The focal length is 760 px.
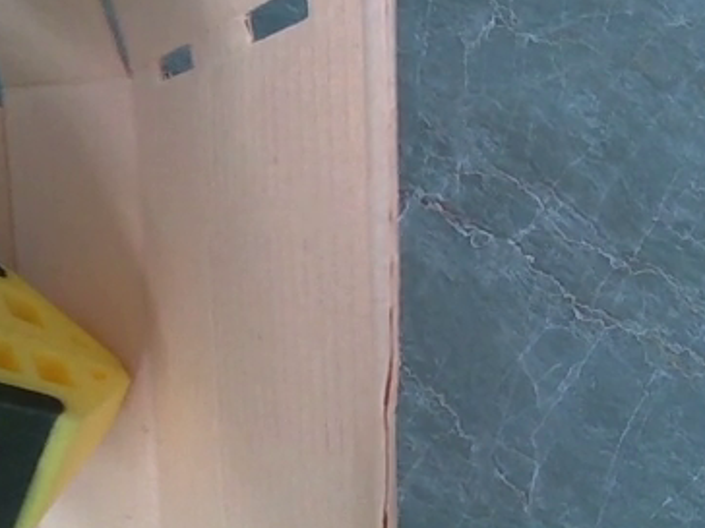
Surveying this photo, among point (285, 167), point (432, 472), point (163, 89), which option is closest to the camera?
point (285, 167)

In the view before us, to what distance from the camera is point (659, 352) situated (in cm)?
22.8

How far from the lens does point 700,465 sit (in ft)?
0.743

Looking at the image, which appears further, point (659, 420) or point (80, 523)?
point (659, 420)

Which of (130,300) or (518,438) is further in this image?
(518,438)

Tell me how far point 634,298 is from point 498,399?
53 mm

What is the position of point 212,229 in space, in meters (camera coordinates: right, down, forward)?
(-0.030, -0.007, 0.167)

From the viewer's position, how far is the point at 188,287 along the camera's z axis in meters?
0.173

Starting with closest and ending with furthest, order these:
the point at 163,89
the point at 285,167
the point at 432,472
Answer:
the point at 285,167
the point at 163,89
the point at 432,472

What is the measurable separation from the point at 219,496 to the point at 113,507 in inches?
1.47

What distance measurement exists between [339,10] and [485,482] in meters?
0.142

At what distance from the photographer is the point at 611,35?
0.235 m

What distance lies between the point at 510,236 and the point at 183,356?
0.343 ft

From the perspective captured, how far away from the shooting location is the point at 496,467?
0.220 metres

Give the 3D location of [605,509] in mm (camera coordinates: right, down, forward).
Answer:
(77, 75, 222)

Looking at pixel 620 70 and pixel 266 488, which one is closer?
pixel 266 488

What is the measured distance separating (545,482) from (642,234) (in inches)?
3.22

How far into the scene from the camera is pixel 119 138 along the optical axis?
0.184 m

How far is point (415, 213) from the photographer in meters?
0.224

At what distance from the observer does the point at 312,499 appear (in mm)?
150

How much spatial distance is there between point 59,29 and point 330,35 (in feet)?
0.246

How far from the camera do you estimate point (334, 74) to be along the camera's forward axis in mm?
142

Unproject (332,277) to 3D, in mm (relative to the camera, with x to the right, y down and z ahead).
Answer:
(-4, 3, 146)
